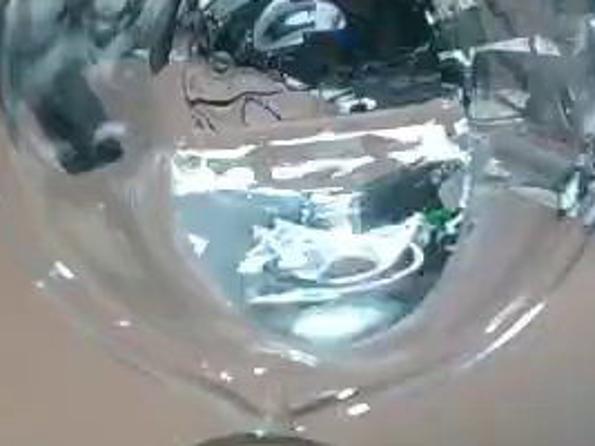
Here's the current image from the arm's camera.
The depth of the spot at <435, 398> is 43 centimeters.
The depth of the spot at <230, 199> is 20 centimeters.
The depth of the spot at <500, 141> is 20 centimeters.
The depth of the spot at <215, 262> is 20 centimeters.
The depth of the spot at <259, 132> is 21 centimeters.
